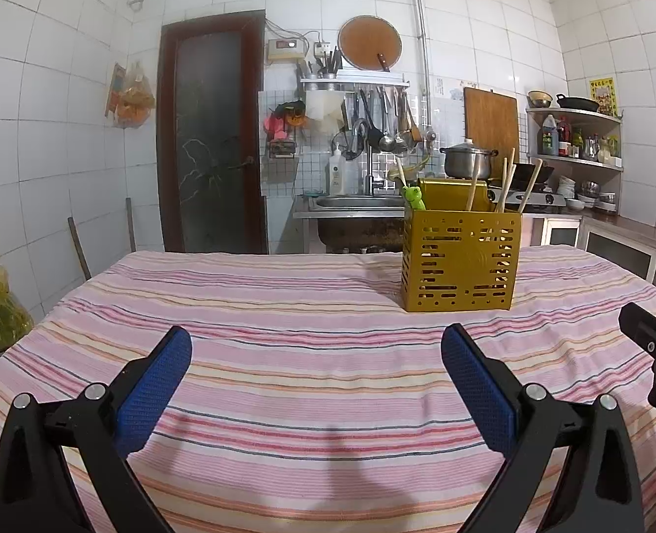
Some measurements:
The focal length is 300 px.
| depth of the glossy green plastic frog-topped utensil at (412, 198) | 0.34 m |
| estimated depth of the surface at (227, 33) | 1.31 m |
| deeper object, the surface at (96, 337) vs the surface at (105, 203) | the surface at (105, 203) |
